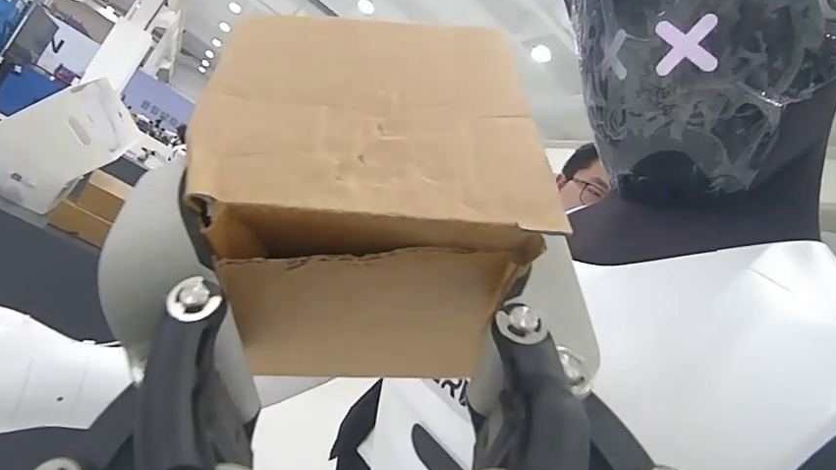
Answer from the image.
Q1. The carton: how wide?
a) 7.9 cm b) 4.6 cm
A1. a

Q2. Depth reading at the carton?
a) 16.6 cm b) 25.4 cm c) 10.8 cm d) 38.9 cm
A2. c

